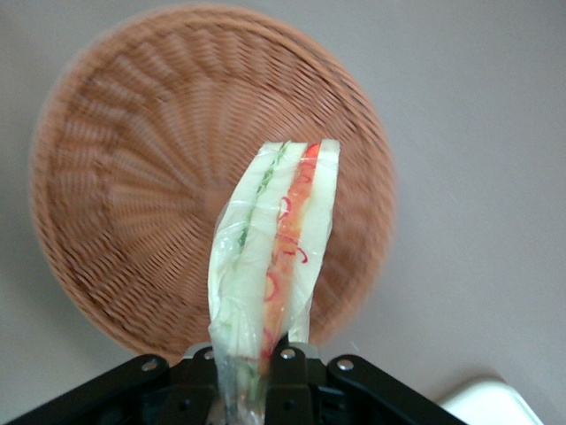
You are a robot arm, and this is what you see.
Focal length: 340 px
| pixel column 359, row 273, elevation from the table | 53 mm |
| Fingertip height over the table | 168 mm |
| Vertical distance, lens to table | 318 mm |
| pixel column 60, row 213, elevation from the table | 46 mm |
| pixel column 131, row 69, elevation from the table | 36 mm |
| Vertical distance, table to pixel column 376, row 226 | 53 mm |
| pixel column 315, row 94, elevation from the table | 33 mm |
